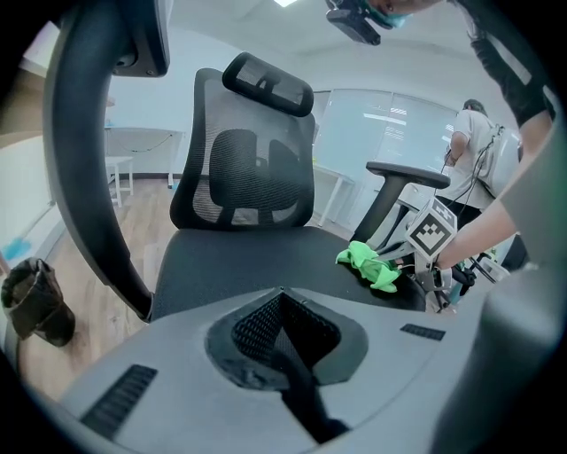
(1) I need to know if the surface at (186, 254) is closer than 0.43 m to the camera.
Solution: yes
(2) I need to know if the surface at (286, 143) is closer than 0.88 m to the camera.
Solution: yes
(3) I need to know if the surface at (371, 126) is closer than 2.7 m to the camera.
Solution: yes
